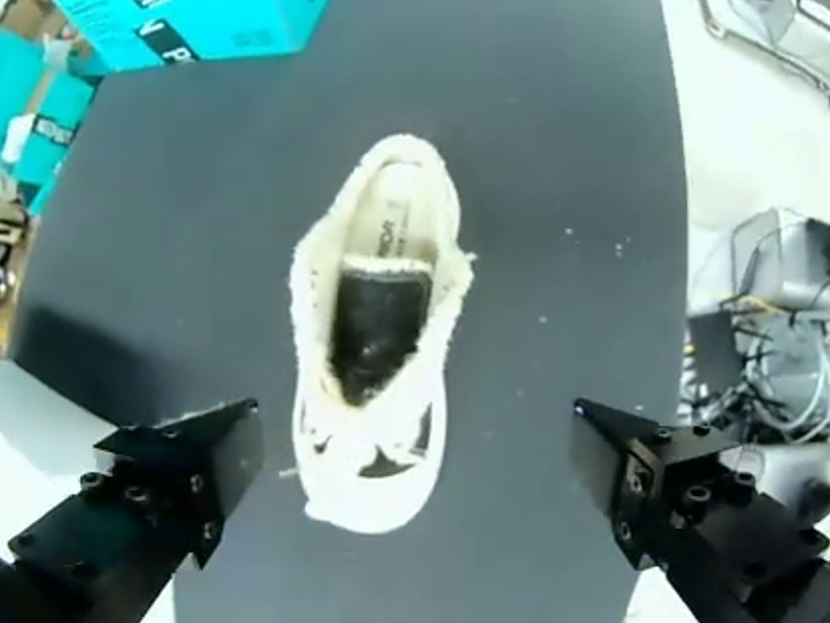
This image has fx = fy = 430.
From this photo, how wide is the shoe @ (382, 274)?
79 mm
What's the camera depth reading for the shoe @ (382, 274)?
234 mm
